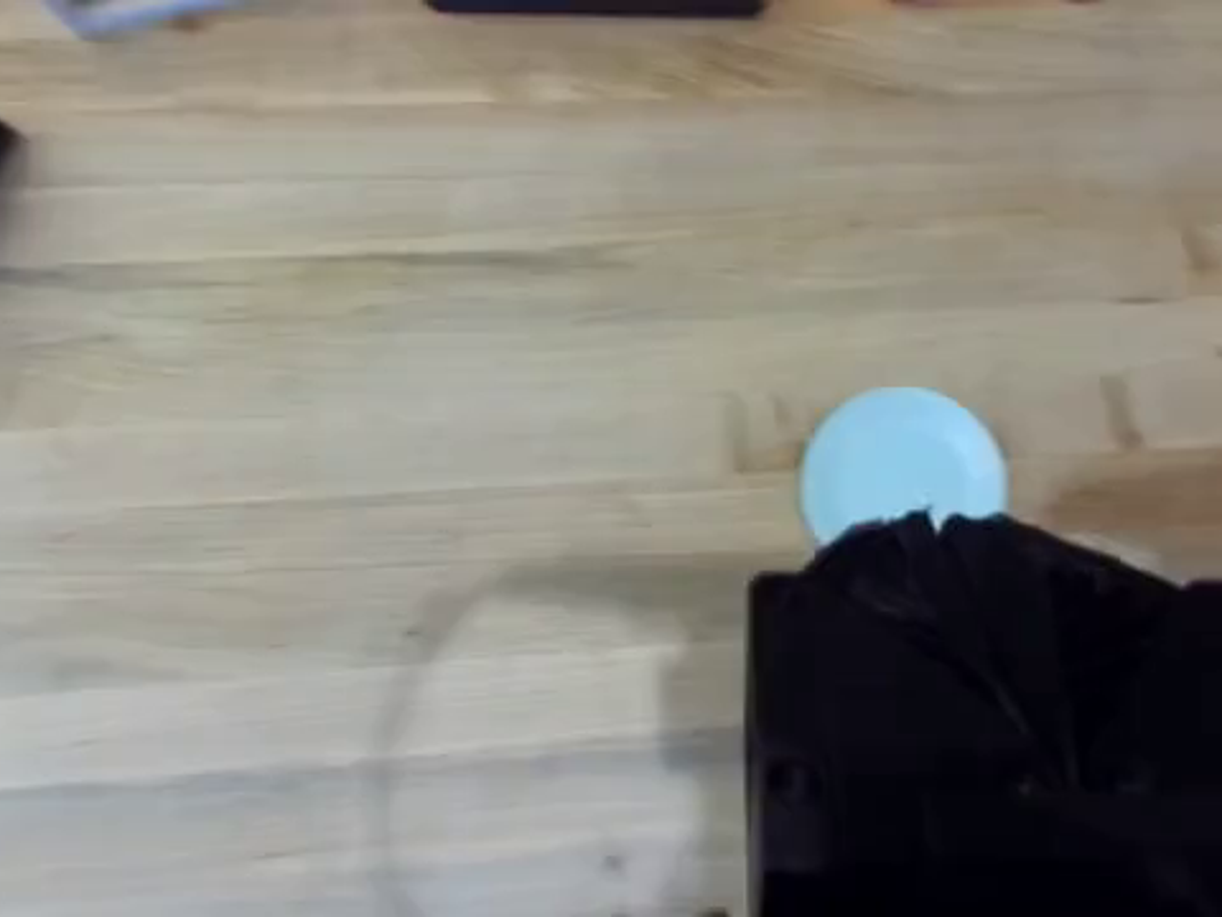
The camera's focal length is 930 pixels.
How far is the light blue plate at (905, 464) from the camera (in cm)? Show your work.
Real size ≈ 11.5 cm
Opposite edges: (799, 476), (997, 440)
Size in the image = √((997 - 799)² + (476 - 440)²) = 201 px
Distance = focal length · real size / size in the image = 930 · 11.5 / 201 = 53.2 cm
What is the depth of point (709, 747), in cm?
49.4
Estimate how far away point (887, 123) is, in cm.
56.3
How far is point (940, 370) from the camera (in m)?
0.539
